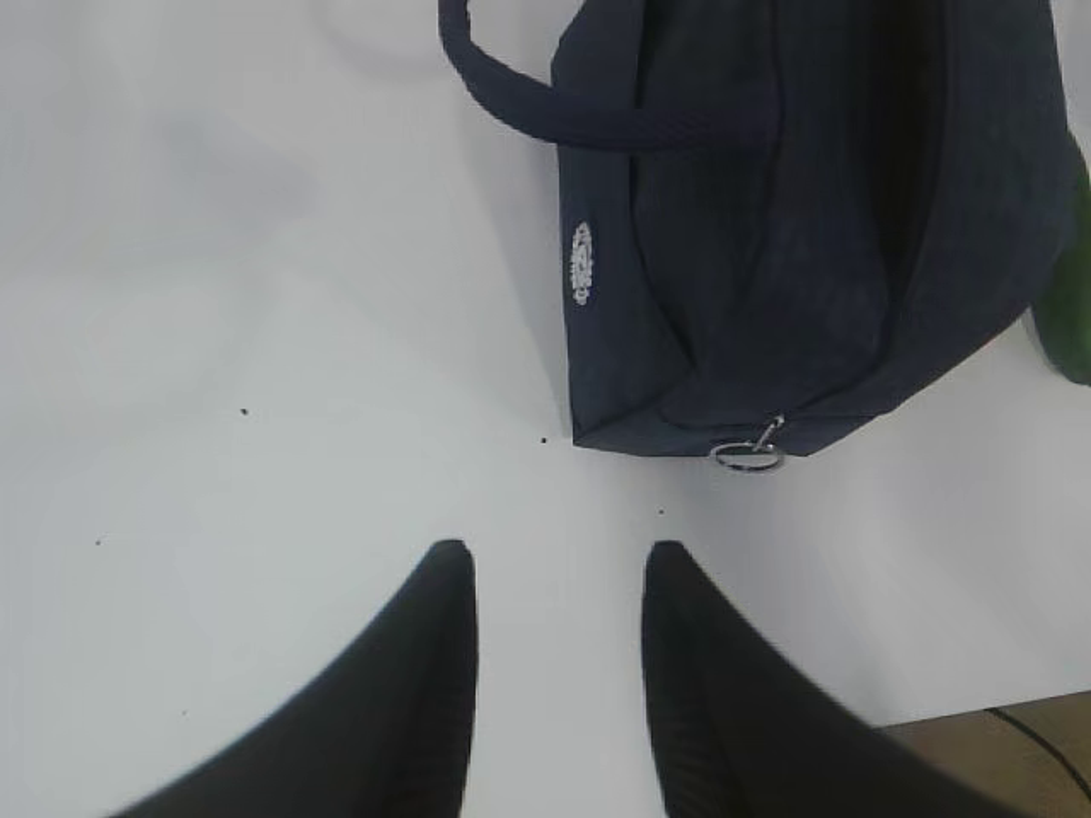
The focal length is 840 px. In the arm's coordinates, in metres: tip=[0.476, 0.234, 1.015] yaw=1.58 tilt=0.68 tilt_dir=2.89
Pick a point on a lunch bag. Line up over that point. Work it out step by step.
Lunch bag: at (819, 224)
Going straight down, the gripper lands at: (429, 617)
Gap right in the picture ~ 0.089 m
Gap up in the picture ~ 0.105 m
Picture right, in the arm's axes = (cos(yaw), sin(yaw)) = (cos(1.58), sin(1.58)) = (-0.009, 1.000)
Picture up, in the arm's axes = (-sin(yaw), cos(yaw)) = (-1.000, -0.009)
Move = gap right * picture right + gap up * picture up = 0.089 * (-0.009, 1.000) + 0.105 * (-1.000, -0.009) = (-0.106, 0.088) m
Target = tip + move = (0.476, 0.234) + (-0.106, 0.088) = (0.370, 0.322) m
Distance to move = sqrt((-0.106)**2 + 0.088**2) = 0.138 m
Already lined up (within 0.02 m)? 0.138 >= 0.02, so no
